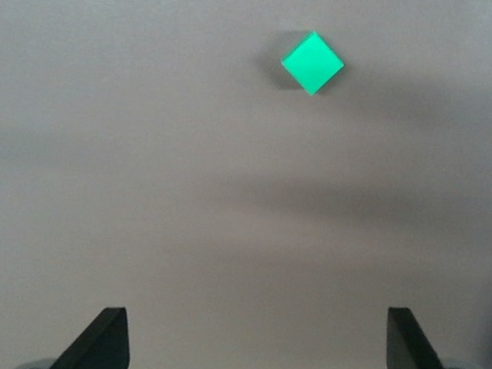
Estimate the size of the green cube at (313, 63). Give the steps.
Real span ≈ 3.5 cm
Edge pixels: (296, 45), (329, 80)
Span in the image = √((329 - 296)² + (80 - 45)²) = 48 px
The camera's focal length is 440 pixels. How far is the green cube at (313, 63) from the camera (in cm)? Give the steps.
Distance from the camera = focal length · real span / span in the image = 440 · 3.5 / 48 = 32.1 cm
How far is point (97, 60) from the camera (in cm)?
35.2
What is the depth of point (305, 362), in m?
0.462
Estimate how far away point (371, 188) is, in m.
0.398
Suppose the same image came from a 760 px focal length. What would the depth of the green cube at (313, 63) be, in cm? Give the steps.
Distance from the camera = focal length · real span / span in the image = 760 · 3.5 / 48 = 55.4 cm
